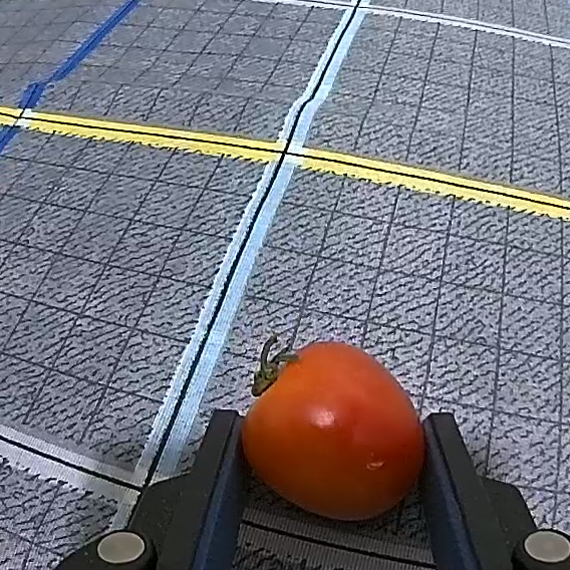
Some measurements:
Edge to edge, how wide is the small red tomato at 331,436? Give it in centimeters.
3.2cm

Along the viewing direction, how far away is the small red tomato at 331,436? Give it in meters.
0.101m

